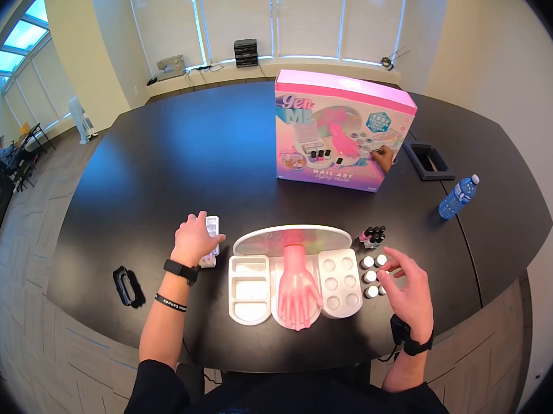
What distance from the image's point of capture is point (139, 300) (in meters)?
0.426

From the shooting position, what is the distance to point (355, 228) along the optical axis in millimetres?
558

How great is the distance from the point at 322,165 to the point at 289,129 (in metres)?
0.140

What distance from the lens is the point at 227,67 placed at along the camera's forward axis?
1.978 m

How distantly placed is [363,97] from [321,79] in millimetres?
95

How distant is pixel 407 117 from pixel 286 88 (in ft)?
0.887

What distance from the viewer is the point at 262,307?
41.7cm

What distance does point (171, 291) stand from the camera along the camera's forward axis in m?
0.319

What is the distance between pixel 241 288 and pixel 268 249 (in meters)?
0.110

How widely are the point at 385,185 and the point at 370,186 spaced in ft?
0.314

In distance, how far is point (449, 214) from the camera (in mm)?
534

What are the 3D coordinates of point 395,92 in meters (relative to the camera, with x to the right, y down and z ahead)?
(0.268, -0.253, 0.368)

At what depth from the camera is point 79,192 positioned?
68.1 cm

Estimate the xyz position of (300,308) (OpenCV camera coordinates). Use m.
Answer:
(0.047, 0.199, 0.382)

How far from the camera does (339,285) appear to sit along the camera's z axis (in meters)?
0.423

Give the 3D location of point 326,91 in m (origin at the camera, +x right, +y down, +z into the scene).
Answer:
(0.102, -0.230, 0.370)

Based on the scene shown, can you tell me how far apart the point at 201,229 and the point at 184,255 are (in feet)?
0.230

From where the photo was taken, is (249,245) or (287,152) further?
(287,152)

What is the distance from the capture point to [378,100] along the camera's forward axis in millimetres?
356
